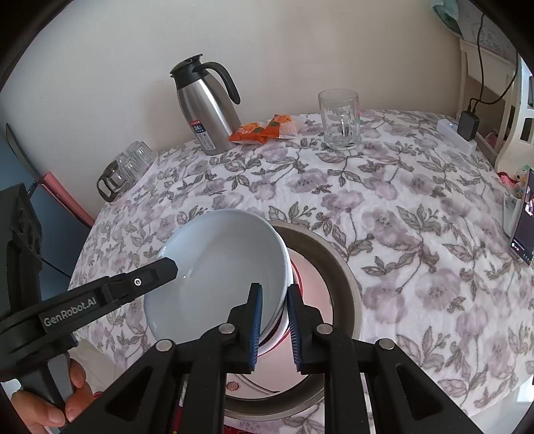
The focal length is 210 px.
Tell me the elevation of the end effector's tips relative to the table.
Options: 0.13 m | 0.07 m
0.13 m
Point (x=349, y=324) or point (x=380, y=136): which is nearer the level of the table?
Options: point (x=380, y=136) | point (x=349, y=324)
point (x=380, y=136)
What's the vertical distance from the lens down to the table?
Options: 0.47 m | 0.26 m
0.26 m
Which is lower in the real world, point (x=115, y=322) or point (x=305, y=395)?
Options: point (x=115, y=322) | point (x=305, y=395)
point (x=115, y=322)
